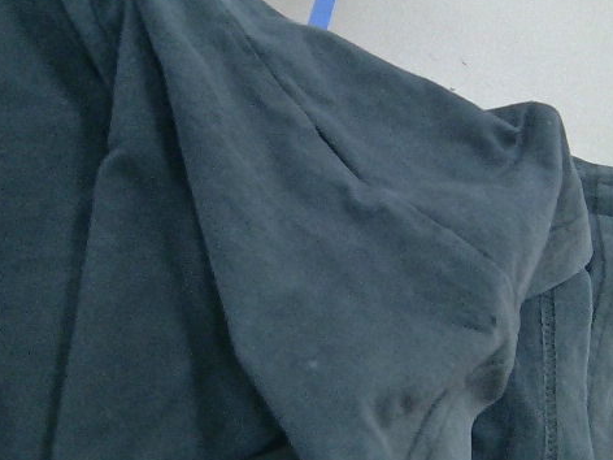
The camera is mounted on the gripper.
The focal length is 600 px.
Depth estimate for the surface at (433, 78), please. A rough figure will do. Answer: 30cm
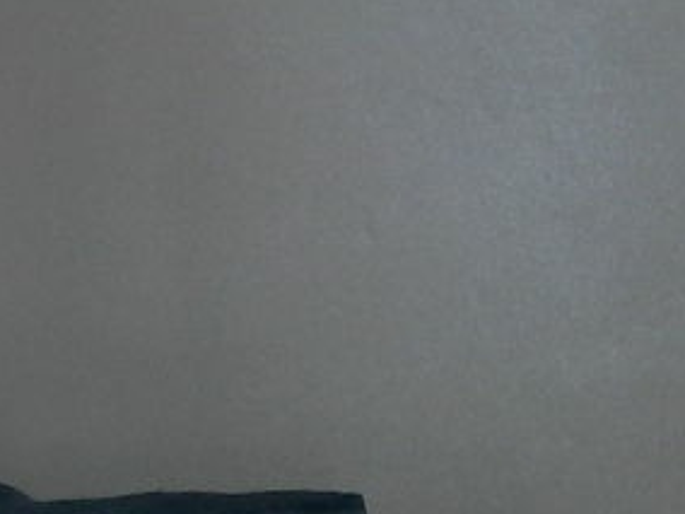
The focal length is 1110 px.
Depth estimate for the surface at (85, 191), please. A rough figure will do. Answer: 31cm
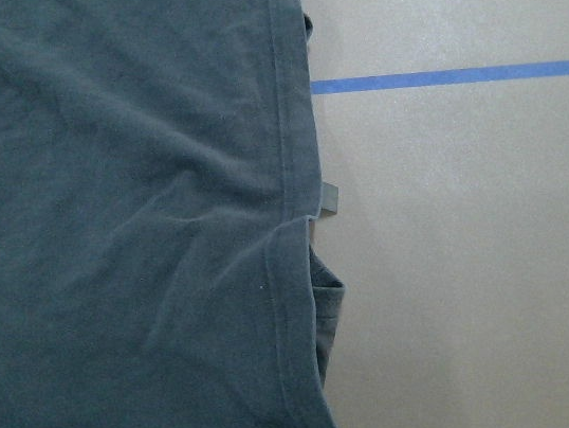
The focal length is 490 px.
Depth estimate for the surface at (518, 202), please. A rough figure will do. Answer: 27cm
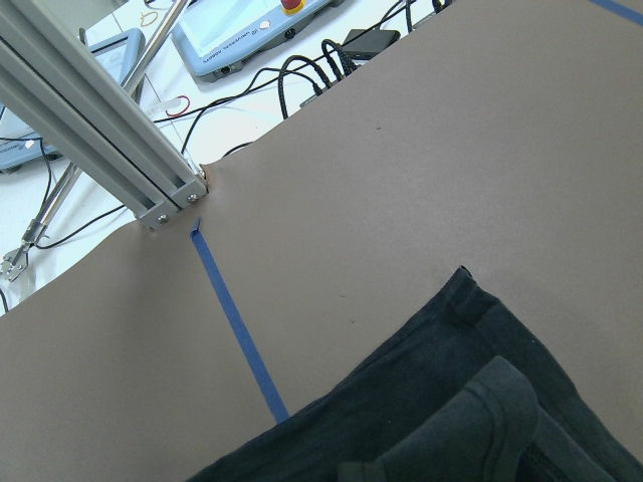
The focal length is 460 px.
Depth estimate for the surface at (142, 160), please. A rough figure will do. Answer: 37cm
